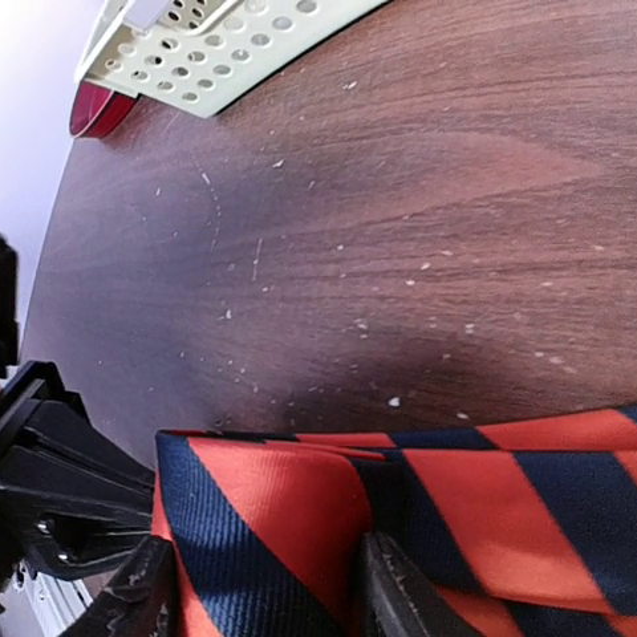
[INFO] gripper-frame offset to the pale perforated plastic basket at (210,49) (mm): left: 25, then up: 128, then forward: 157
